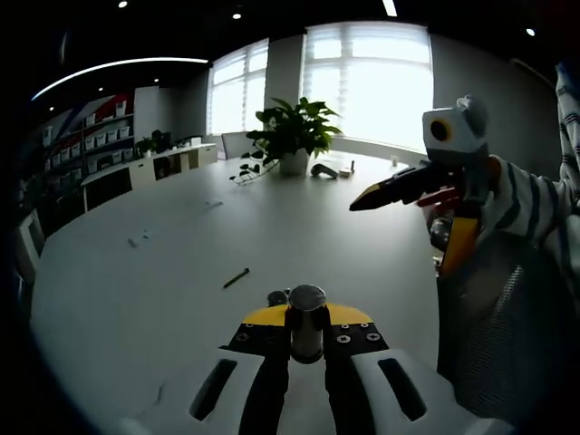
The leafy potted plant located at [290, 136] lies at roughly 739 millimeters from the camera.
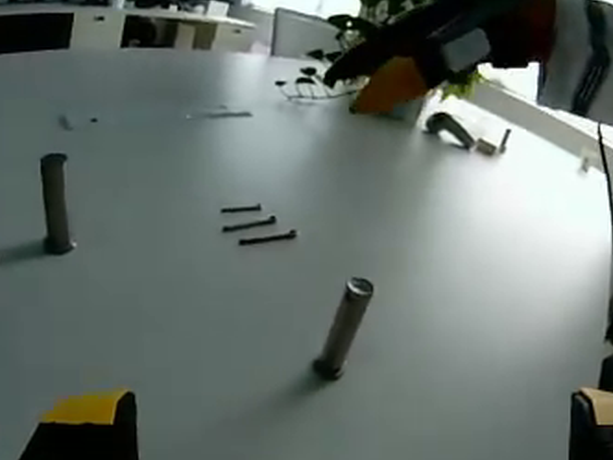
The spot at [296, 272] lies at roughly 287 millimeters from the camera.
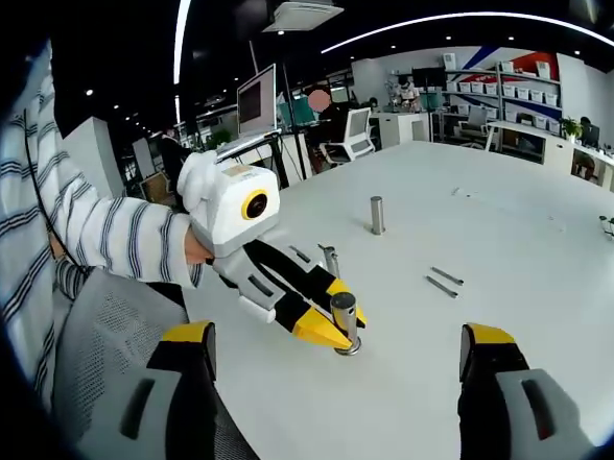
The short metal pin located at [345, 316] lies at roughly 152 millimeters from the camera.
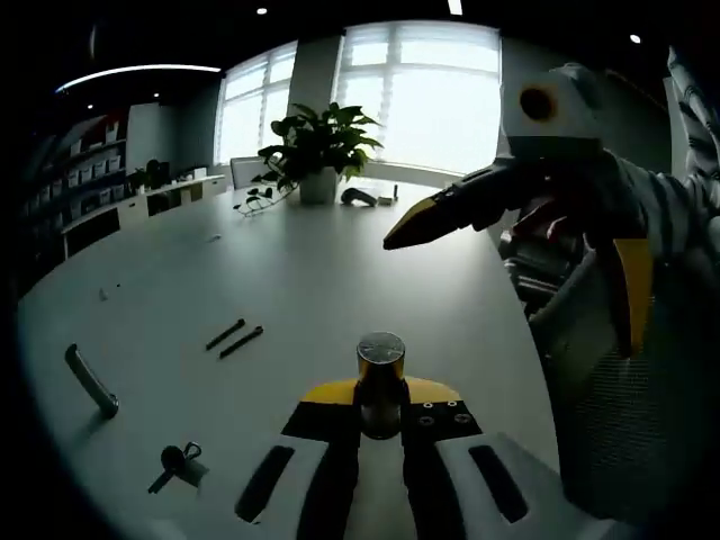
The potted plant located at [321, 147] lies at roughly 662 millimeters from the camera.
